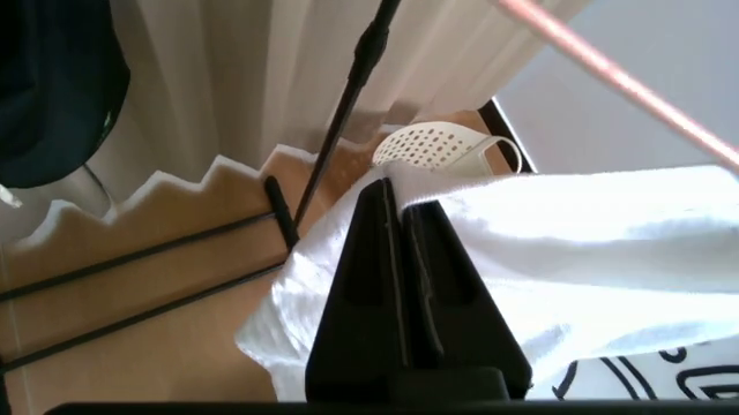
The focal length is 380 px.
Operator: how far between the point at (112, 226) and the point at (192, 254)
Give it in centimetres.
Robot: It's about 22.2cm.
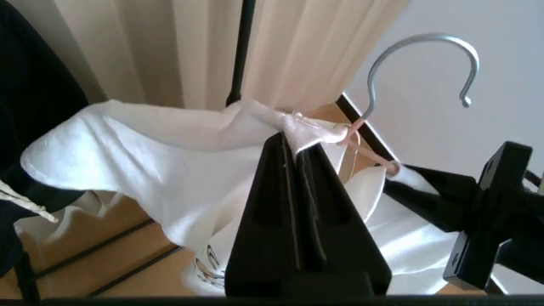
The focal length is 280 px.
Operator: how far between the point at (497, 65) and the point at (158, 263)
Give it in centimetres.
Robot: It's about 156.8cm.
